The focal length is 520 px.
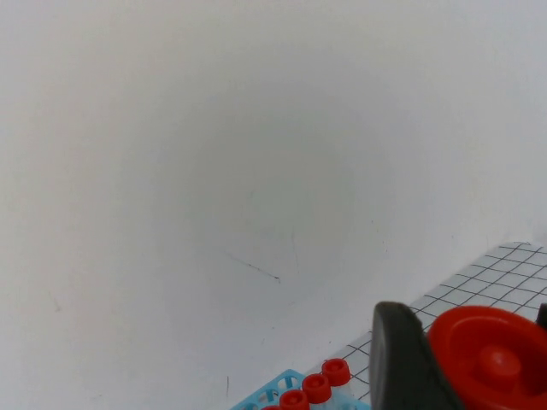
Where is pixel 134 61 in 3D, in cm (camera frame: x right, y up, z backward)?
(-14.2, 15.0, -52.8)

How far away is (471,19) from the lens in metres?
0.85

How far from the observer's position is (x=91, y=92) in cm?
50.7

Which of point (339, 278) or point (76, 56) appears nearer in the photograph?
point (76, 56)

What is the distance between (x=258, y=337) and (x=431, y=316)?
30.0 cm

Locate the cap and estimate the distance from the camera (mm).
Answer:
(488, 358), 111 mm

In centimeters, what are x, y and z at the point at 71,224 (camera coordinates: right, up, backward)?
(-20.3, -1.4, -51.8)

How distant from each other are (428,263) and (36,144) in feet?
2.10

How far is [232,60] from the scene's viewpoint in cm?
59.6

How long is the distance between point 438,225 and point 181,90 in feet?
1.69

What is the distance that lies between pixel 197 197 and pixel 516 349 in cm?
50.6

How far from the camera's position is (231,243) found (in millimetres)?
635

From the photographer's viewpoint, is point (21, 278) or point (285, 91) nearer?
point (21, 278)

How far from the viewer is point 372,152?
75.9 centimetres

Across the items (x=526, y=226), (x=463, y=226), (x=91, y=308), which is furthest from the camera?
(x=526, y=226)

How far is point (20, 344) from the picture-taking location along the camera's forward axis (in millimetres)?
507

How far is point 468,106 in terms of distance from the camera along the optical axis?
881 millimetres

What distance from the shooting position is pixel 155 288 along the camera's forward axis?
0.58 m
